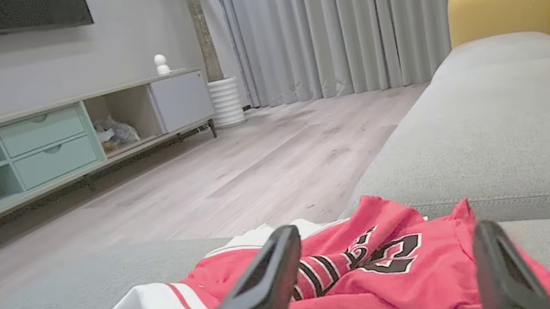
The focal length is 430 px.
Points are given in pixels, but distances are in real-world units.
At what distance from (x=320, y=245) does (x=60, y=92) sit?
8.752 feet

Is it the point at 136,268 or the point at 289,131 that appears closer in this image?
the point at 136,268

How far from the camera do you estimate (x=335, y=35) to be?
3737 millimetres

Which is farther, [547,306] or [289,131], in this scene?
[289,131]

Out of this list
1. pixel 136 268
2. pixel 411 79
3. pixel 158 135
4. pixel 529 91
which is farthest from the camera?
pixel 411 79

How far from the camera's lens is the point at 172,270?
47.7 cm

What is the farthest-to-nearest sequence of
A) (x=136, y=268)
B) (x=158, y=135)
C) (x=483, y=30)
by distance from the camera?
(x=158, y=135) > (x=483, y=30) > (x=136, y=268)

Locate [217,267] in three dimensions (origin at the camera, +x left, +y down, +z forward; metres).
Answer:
(0.053, 0.106, 0.415)

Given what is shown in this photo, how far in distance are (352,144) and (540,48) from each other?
990 mm

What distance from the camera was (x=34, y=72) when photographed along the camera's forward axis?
8.720 feet

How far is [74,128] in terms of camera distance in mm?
2392

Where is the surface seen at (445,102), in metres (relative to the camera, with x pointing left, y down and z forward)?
(-0.397, -0.128, 0.969)

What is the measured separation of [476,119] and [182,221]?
1.308 meters

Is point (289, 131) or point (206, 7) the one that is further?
point (206, 7)

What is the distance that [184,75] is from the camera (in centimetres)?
305.5

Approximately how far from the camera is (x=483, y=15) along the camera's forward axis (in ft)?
7.911

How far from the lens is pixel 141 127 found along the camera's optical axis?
2.932 metres

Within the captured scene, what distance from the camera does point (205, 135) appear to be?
3.469 metres

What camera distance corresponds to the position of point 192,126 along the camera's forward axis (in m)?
3.082

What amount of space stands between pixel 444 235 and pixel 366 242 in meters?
0.067

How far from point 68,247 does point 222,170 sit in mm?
786

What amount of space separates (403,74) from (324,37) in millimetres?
749

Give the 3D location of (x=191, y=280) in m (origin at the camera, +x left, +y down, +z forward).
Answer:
(0.074, 0.114, 0.404)
